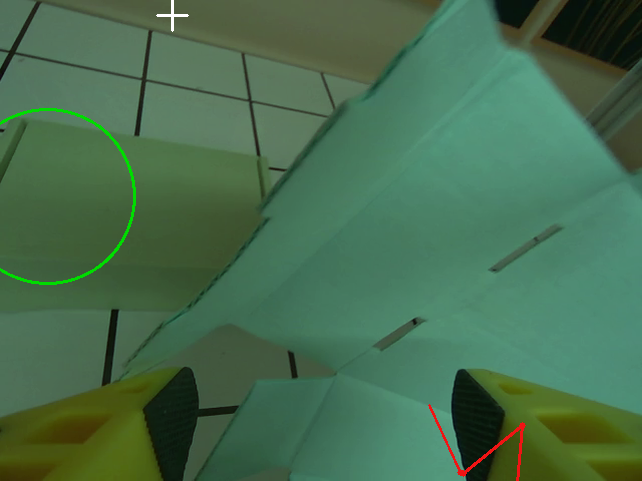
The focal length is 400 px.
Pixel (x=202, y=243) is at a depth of 22.2 cm.
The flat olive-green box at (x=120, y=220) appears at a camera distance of 21.2 cm.
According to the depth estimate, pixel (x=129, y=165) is 23.8 cm from the camera.
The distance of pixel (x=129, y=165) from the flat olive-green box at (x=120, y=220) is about 4.4 cm.
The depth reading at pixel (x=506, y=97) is 7.4 cm.
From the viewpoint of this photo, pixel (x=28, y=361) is 19.1 cm away.
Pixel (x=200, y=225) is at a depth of 22.9 cm.
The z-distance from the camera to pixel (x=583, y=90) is 65.8 cm.
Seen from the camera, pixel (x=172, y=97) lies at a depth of 36.1 cm.
